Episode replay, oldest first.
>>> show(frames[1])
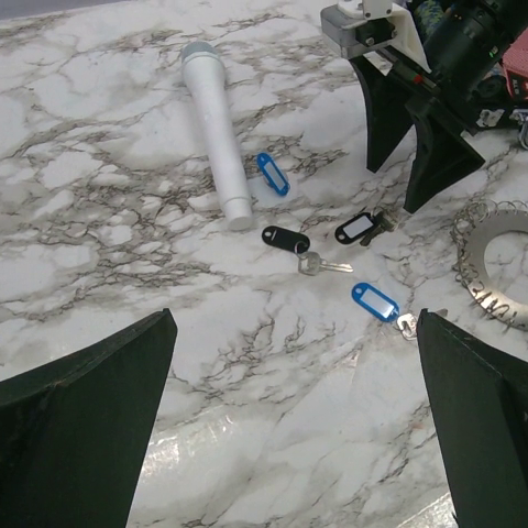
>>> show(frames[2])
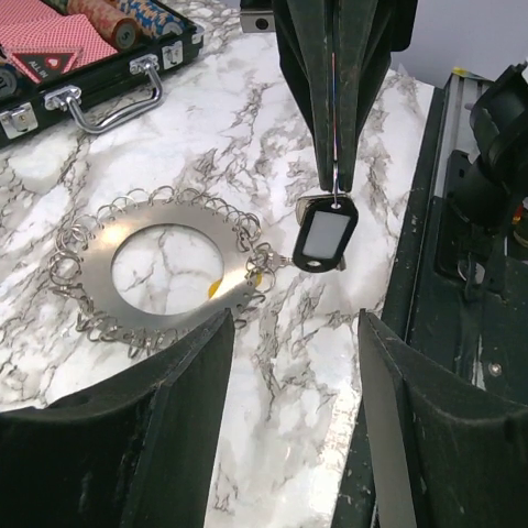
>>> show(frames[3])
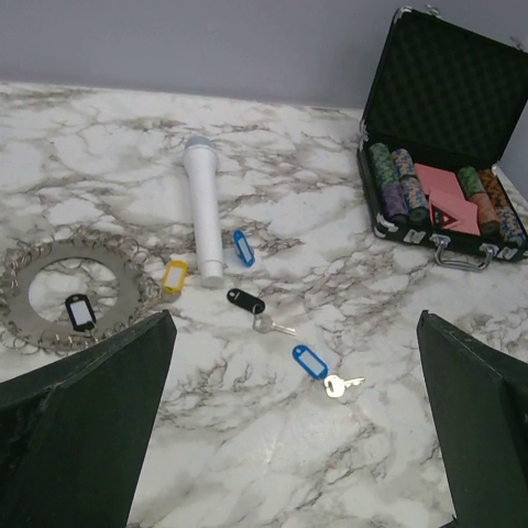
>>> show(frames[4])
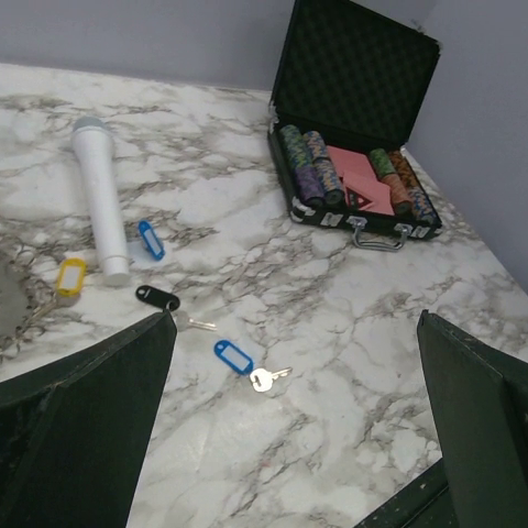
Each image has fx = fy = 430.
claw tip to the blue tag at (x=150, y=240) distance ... 388mm.
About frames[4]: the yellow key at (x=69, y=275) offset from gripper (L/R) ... Left: 244mm.
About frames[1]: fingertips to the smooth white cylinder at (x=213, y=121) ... 353mm.
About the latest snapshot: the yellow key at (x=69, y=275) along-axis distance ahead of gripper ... 196mm.
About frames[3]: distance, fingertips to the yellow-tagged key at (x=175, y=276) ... 387mm.
